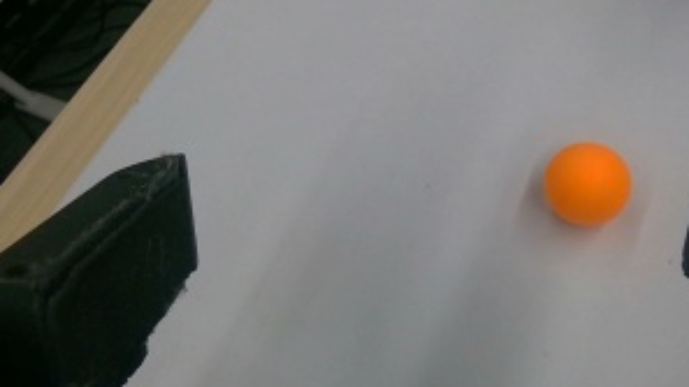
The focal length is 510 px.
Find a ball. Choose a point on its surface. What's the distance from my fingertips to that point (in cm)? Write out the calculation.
Where the fingertips would meet: pixel (437, 172), depth: about 11.4 cm
Ball: pixel (585, 181), depth: about 23.0 cm
Forward = object depth - fingertip depth = 23.0 - 11.4 = 11.6 cm
Right of the fingertips: about 7.8 cm
Down from the fingertips: about 1.2 cm
Total distance = sqrt(forward^2 + right^2 + down^2) = sqrt(11.6^2 + 7.8^2 + 1.2^2) = 14.0 cm
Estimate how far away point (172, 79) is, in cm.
38.8
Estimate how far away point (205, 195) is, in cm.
32.5
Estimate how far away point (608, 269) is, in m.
0.243
